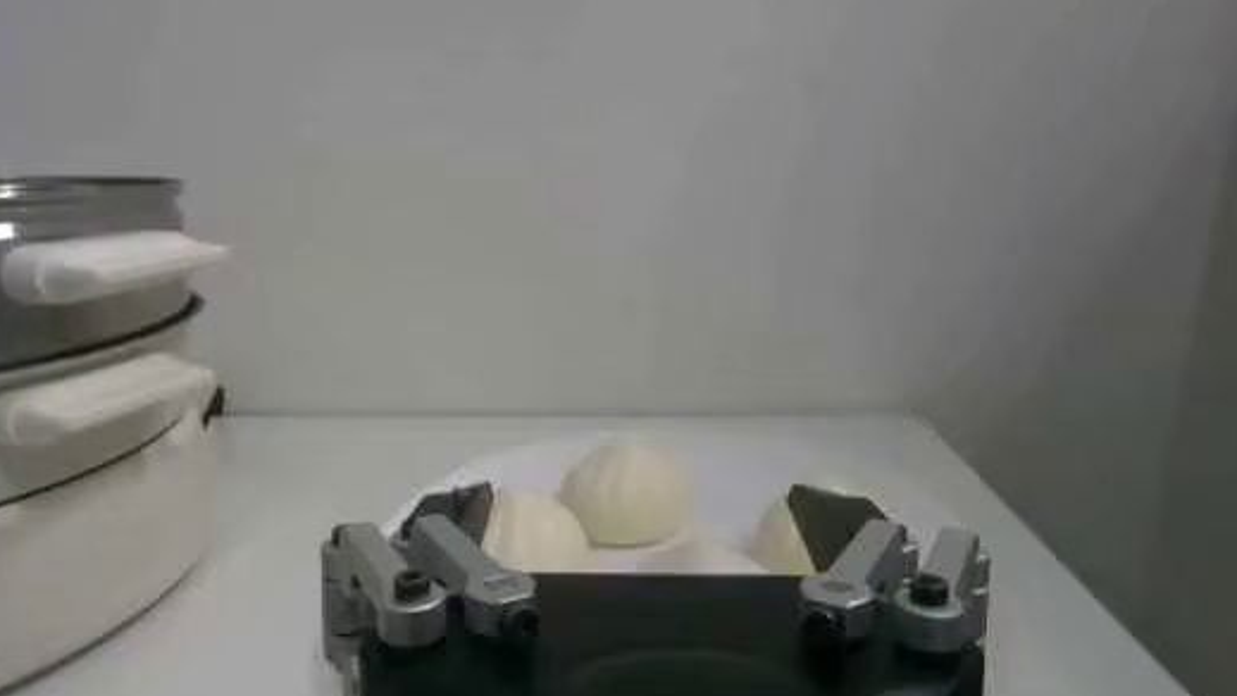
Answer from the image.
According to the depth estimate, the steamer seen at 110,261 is thirty-one centimetres from the camera.
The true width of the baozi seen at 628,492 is seven centimetres.
